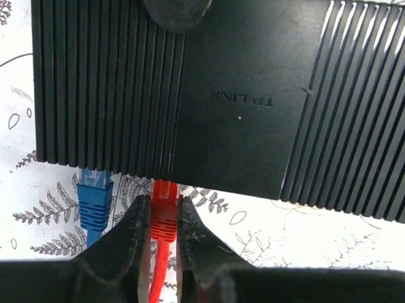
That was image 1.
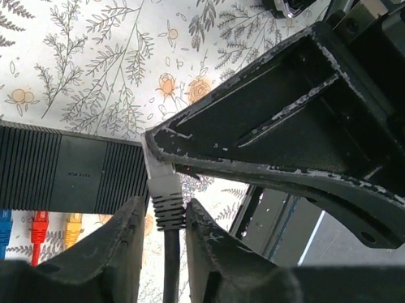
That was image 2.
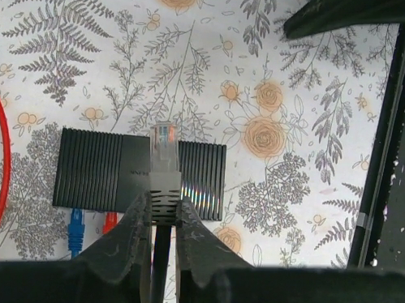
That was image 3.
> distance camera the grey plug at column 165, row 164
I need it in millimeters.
144mm from the camera.
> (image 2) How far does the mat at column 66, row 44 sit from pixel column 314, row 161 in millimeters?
224mm
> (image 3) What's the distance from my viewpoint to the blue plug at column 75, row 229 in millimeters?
Close to 277mm.
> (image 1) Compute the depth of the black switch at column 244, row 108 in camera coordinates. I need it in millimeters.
Close to 112mm.
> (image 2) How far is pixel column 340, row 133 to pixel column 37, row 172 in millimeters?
It comes to 217mm.
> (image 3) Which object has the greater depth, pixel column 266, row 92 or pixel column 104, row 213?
I think pixel column 266, row 92.
